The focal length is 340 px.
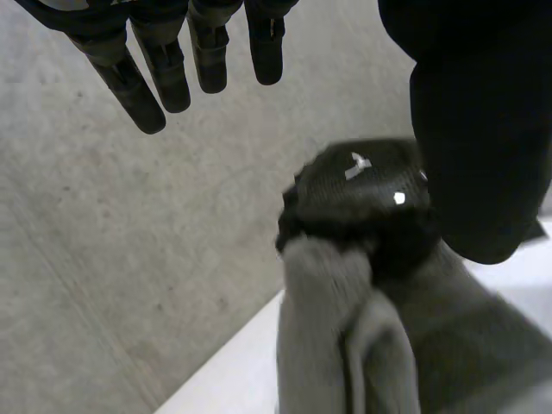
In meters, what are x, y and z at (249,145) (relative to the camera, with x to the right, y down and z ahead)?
(-0.067, -0.159, 0.832)

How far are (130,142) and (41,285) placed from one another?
296 millimetres

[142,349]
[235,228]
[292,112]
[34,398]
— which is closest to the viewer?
[34,398]

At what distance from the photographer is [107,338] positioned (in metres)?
0.588

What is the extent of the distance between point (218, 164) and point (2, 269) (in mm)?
435

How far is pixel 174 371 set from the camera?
2.121 ft

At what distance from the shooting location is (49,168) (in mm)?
576

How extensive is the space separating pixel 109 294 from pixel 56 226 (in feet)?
0.483

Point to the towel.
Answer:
(345, 354)

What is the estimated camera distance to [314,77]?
1002 millimetres

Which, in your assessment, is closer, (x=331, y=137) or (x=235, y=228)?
(x=235, y=228)

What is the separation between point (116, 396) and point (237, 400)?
0.770 feet

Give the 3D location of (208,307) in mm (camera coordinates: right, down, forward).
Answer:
(-144, 205, 710)

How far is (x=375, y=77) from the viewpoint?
120.2cm

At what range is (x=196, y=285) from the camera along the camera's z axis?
0.701m

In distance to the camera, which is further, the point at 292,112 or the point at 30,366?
the point at 292,112

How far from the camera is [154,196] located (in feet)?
2.221

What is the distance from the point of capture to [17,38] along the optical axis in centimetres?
57.4
